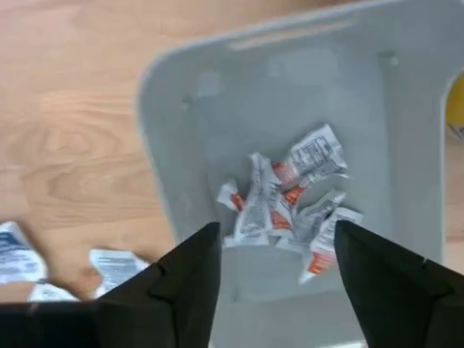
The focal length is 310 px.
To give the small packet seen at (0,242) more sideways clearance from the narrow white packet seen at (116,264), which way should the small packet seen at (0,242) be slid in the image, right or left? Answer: Left.
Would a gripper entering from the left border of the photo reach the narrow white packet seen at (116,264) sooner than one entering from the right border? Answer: Yes.
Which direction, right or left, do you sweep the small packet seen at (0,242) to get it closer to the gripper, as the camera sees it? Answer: Right.
